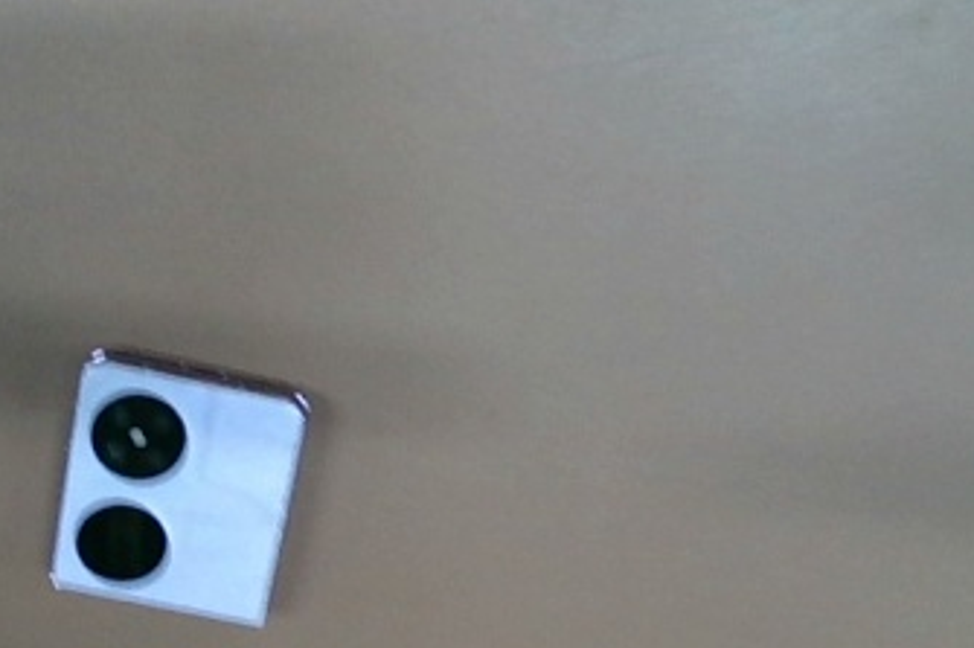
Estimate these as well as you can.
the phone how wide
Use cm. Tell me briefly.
The phone has a width of 7.7 centimetres.
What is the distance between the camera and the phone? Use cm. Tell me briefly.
The range from the camera to the phone is 37.8 centimetres.
